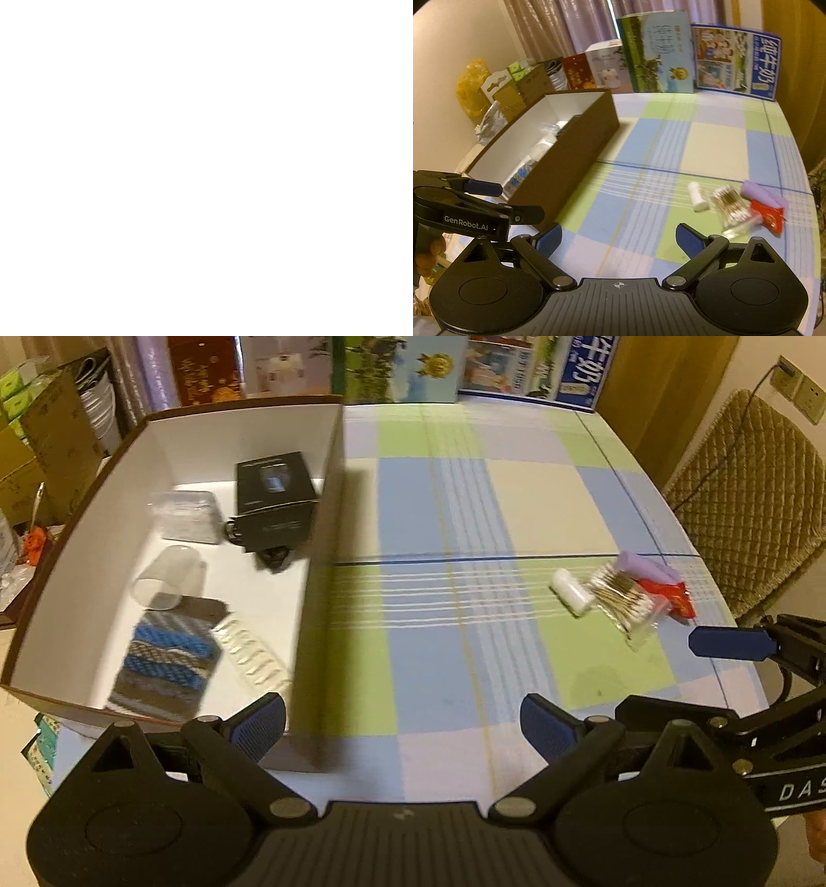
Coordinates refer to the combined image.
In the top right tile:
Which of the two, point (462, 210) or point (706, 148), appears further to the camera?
point (706, 148)

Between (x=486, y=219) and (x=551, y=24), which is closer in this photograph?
(x=486, y=219)

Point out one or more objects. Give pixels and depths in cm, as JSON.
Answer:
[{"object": "red foil sachet", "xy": [768, 217], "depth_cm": 23.4}, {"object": "small white cylinder", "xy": [697, 200], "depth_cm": 29.3}, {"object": "lilac soft tube", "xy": [760, 195], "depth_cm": 26.6}]

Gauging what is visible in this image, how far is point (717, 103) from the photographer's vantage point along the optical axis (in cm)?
48.0

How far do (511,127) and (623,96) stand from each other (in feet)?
1.22

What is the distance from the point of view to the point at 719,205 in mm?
291

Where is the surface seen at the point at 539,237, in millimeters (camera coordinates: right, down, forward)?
(-42, 32, 94)

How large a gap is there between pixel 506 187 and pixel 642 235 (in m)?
0.35

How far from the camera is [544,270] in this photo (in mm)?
62

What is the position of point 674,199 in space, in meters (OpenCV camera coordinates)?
(0.099, 0.038, 0.333)

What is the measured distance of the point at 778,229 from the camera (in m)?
0.22

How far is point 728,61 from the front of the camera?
42.6 cm

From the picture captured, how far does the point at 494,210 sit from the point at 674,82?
1.907 feet

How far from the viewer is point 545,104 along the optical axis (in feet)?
1.77

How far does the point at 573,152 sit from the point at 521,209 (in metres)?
0.22

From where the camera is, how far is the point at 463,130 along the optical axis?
49.27 inches

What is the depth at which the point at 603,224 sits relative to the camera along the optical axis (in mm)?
333
